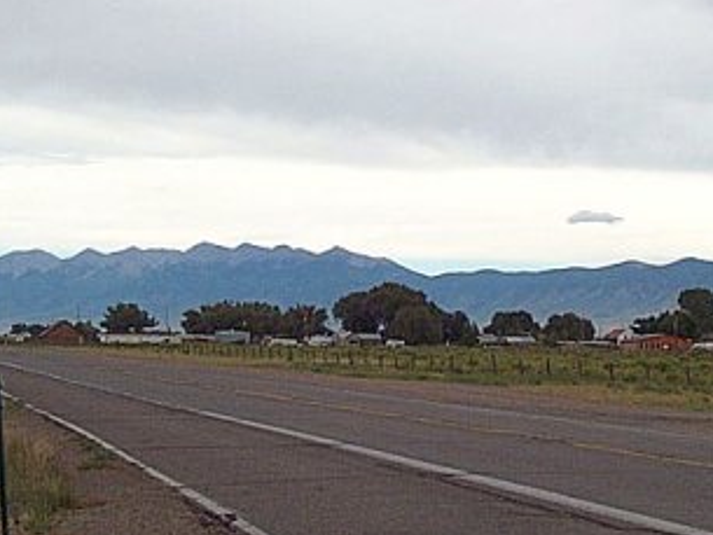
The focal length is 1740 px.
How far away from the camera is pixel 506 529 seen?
1504cm

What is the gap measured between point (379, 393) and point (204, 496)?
2945 centimetres

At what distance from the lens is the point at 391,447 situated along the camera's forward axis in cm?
2550

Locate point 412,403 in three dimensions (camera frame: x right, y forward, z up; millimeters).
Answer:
(1350, 41669, -3264)

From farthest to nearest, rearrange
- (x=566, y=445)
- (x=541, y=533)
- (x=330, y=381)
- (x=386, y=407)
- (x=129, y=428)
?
(x=330, y=381)
(x=386, y=407)
(x=129, y=428)
(x=566, y=445)
(x=541, y=533)

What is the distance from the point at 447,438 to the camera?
27549 millimetres

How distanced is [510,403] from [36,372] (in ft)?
112

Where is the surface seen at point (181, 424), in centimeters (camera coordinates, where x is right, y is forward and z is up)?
(-334, 3309, -299)

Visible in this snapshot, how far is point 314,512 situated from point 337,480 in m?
3.33

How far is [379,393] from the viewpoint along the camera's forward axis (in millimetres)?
48365

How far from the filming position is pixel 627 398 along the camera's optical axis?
4915 cm

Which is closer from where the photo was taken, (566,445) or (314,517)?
(314,517)

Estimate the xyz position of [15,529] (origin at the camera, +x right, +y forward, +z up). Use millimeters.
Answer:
(-3165, 16098, -2429)

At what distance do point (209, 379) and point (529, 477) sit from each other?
4296 centimetres

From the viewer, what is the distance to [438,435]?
2819 cm

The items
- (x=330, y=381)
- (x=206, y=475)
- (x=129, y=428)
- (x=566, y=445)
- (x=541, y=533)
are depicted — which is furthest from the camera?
(x=330, y=381)

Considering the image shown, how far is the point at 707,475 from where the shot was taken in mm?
19963

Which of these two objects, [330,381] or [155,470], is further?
[330,381]

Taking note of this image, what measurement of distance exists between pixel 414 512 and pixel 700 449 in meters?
9.25

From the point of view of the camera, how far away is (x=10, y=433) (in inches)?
1142

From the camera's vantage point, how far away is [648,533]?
1441 cm

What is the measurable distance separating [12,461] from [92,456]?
2.72m
